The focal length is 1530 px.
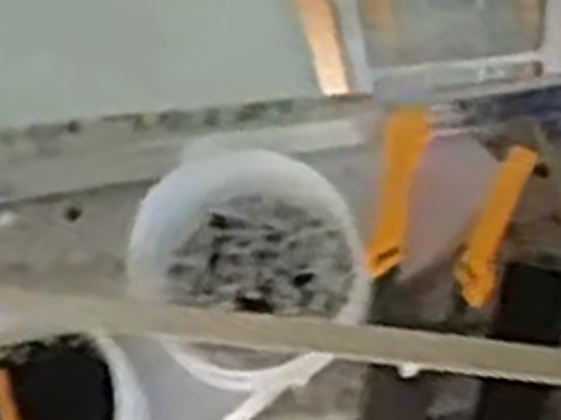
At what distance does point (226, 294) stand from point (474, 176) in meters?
0.192

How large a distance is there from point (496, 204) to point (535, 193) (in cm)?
3.6

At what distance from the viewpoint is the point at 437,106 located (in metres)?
1.076

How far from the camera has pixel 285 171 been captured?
105.4 centimetres

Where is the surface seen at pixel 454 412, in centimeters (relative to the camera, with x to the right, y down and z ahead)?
(12.0, 14.0, 105.5)

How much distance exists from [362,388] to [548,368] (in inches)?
6.49

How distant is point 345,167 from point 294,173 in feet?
0.212

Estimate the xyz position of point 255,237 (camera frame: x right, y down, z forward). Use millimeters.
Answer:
(-17, 19, 1080)

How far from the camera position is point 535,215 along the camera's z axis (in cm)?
109.1

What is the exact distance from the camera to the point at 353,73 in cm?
218.7

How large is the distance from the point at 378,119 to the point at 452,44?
128.4cm

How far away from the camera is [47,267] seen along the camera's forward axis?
1.135 metres

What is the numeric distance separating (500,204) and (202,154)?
0.211 meters

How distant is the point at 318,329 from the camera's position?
0.947 metres

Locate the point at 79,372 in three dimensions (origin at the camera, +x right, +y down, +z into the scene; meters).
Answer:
(-0.132, 0.109, 1.053)

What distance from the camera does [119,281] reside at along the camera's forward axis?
43.70 inches

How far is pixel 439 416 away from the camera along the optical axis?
1.052 meters

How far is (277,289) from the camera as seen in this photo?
3.517 feet
